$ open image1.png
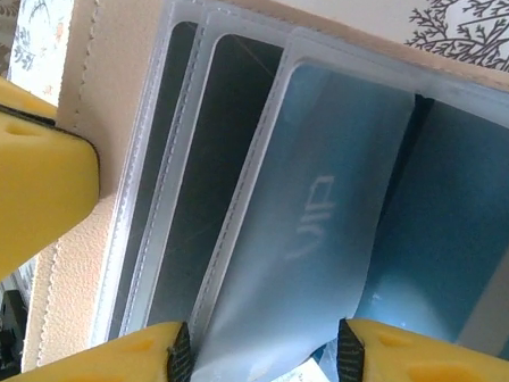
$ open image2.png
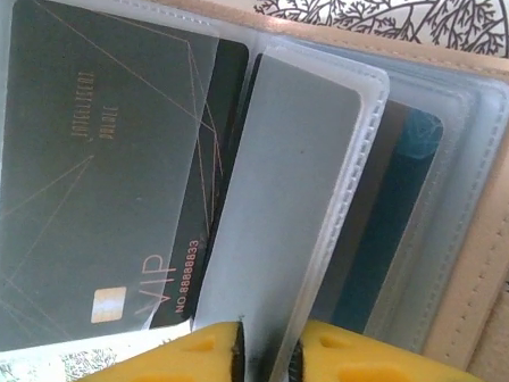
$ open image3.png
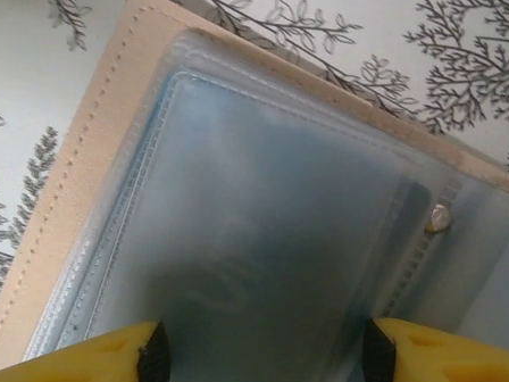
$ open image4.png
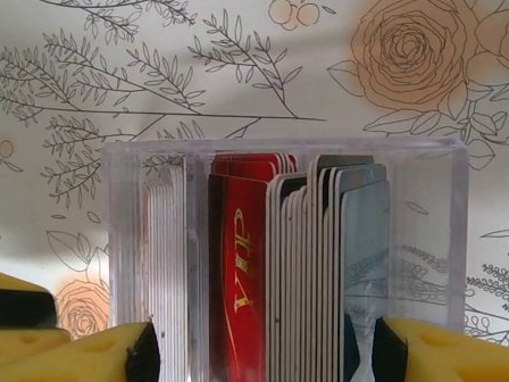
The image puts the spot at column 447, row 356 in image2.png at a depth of 9.0 cm.
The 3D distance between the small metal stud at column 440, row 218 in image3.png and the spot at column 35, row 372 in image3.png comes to 7.8 cm.
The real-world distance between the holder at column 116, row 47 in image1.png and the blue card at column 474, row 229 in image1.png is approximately 8.6 cm.
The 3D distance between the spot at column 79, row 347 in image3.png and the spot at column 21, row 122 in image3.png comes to 6.2 cm.
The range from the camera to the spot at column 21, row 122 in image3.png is 11.1 cm.
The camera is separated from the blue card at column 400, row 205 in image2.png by 9.5 cm.
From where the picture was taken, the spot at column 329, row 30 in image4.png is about 15.4 cm away.
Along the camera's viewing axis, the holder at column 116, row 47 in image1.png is 8.2 cm out.
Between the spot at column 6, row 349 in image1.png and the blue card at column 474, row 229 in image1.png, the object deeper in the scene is the spot at column 6, row 349 in image1.png.
